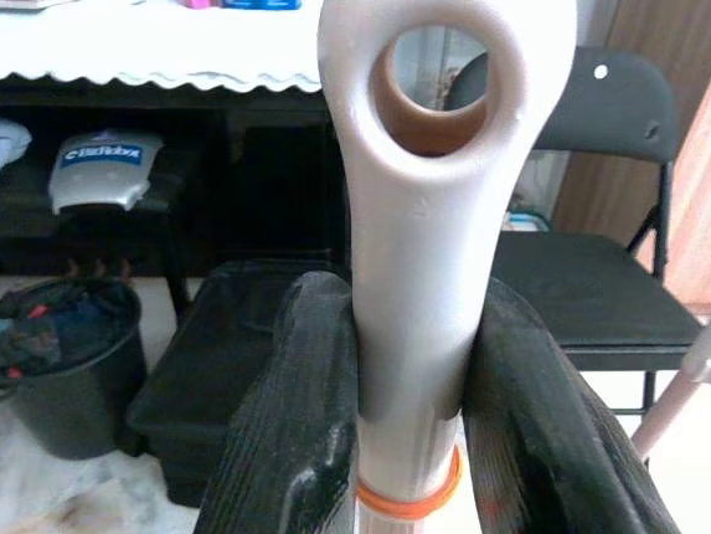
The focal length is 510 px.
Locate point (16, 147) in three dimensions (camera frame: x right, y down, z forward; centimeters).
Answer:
(-63.7, -22.5, 96.7)

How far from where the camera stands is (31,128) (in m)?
1.004

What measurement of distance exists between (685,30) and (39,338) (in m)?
1.376

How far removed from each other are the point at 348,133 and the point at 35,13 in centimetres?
96.9

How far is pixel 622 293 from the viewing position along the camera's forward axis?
0.828 metres

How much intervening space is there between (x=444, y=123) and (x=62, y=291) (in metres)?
1.051

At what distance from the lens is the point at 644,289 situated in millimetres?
837

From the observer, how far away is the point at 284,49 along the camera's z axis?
32.09 inches

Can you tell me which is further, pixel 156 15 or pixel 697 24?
pixel 697 24

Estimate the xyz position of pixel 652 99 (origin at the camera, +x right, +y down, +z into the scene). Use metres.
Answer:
(0.499, -0.281, 0.834)

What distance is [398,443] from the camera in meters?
0.092

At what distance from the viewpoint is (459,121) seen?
0.069m

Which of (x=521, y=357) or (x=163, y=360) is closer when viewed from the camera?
(x=521, y=357)

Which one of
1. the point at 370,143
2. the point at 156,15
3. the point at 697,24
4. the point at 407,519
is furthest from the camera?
the point at 697,24

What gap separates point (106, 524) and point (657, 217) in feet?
3.642

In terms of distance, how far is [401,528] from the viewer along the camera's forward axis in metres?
0.106

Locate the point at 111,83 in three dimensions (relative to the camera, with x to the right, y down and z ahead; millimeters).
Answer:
(-403, -303, 846)

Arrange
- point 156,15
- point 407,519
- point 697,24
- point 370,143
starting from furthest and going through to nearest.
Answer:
point 697,24 → point 156,15 → point 407,519 → point 370,143

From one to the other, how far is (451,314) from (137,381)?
1.011 metres

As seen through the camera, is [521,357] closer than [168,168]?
Yes

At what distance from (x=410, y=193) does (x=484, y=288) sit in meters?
0.024

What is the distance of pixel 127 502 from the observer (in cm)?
90.9

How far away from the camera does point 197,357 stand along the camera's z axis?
89.7 centimetres
